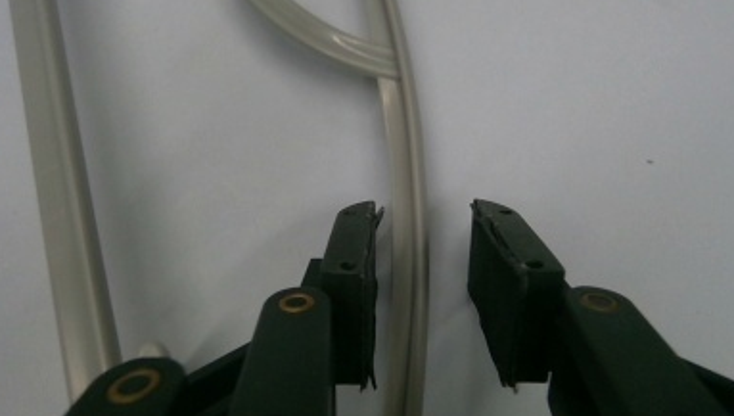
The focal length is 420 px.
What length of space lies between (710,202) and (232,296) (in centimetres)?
13.0

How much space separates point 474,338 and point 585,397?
0.160 ft

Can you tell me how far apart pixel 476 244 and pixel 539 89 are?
0.060 meters

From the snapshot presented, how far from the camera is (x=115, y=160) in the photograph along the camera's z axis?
10.7 cm

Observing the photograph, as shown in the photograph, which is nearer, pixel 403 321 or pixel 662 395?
pixel 662 395

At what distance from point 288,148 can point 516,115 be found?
0.065 m

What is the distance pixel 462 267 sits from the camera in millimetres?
103

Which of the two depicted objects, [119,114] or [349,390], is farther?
[119,114]

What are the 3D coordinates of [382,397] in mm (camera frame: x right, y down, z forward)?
(3, 41, 89)

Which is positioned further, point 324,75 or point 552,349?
point 324,75

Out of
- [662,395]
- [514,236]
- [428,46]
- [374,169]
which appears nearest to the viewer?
[662,395]

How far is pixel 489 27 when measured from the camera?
0.409 ft

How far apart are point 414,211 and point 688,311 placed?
0.250ft

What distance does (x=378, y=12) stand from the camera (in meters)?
0.109

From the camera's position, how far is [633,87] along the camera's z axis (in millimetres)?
118

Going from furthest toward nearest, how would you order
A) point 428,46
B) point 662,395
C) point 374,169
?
1. point 428,46
2. point 374,169
3. point 662,395

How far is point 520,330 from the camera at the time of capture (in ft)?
0.217

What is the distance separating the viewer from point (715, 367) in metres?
0.096

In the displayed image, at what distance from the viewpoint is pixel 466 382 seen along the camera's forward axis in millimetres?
102

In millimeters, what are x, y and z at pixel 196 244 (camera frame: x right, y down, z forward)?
(-45, 10, 111)

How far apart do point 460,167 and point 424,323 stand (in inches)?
1.75

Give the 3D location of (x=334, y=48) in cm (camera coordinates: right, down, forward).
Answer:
(-0.8, -4.0, 10.4)

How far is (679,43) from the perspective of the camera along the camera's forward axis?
0.120m
